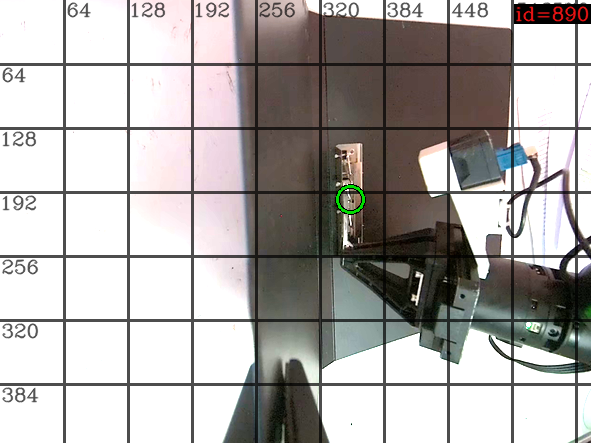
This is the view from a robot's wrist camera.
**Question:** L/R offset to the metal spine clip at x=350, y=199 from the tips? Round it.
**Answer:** right: 0.08 meters

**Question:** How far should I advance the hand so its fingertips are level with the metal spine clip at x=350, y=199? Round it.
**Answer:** 0.21 meters

